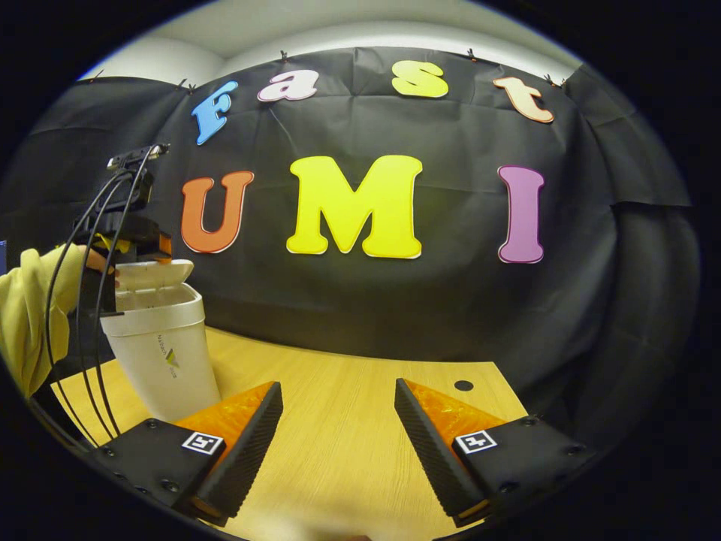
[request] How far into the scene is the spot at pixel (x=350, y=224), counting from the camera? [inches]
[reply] 23.9
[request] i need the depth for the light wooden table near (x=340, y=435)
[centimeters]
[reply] 35.7
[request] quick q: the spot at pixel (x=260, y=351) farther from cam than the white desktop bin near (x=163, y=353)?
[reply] Yes.
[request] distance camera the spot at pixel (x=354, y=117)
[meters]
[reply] 0.570
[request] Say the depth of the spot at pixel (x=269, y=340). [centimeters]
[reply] 71.7
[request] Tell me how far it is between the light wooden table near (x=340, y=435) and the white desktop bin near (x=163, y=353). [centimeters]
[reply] 37.1
